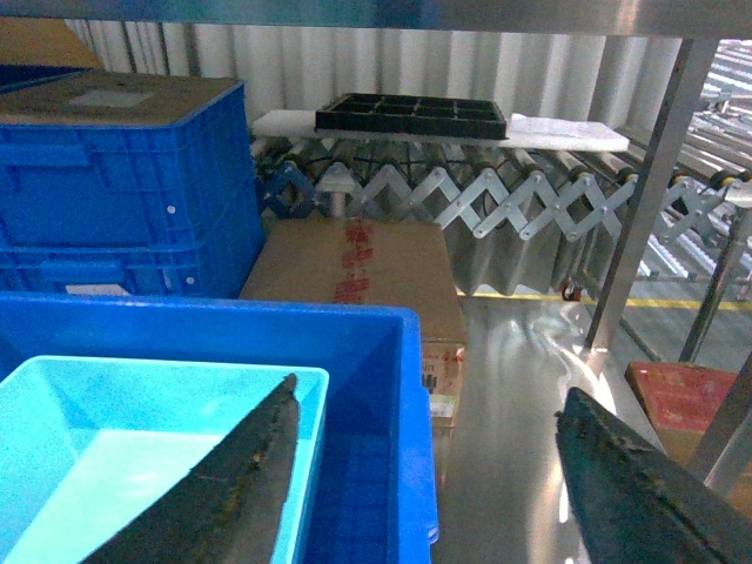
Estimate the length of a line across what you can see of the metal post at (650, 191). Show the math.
Real size ≈ 5.0 cm
Edge pixels: (635, 187), (663, 196)
Apparent size = √((663 − 635)² + (196 − 187)²) = 29 px
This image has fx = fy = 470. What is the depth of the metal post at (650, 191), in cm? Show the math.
Distance = focal length × real size / apparent size = 470 × 5.0 / 29 = 81.0 cm
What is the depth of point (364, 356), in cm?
48.7
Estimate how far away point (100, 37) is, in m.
1.448
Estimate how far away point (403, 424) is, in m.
0.346
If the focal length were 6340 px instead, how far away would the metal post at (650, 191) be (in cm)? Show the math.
Distance = focal length × real size / apparent size = 6340 × 5.0 / 29 = 1093.1 cm
